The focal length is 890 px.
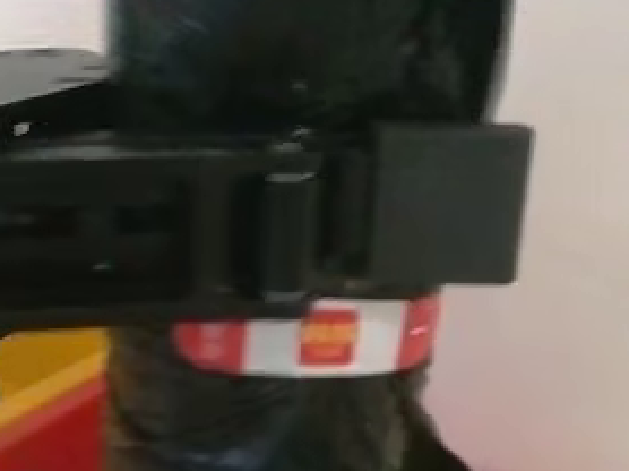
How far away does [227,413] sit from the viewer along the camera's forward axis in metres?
0.11

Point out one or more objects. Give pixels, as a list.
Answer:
- red-and-white label band (311, 338)

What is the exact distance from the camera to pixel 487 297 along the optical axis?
0.33 metres

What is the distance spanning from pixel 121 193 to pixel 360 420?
0.04 metres

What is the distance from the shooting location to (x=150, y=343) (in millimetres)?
109

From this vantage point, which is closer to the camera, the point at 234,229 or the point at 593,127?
the point at 234,229

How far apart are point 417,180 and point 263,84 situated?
22 millimetres

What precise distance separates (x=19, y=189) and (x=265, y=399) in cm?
3.8

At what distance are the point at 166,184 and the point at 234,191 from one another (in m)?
0.01

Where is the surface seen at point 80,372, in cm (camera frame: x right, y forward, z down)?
(-9.4, 34.8, 5.5)

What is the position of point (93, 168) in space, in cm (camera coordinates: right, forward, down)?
(-2.4, 9.6, -0.7)

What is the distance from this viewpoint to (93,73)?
13.5cm

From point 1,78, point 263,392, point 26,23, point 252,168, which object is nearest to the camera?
point 252,168

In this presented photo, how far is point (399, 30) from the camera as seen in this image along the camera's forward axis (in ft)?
0.31

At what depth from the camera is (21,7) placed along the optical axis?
1.311 feet

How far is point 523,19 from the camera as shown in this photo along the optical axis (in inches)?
11.75

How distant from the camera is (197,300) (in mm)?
89

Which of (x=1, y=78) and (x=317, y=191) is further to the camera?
(x=1, y=78)
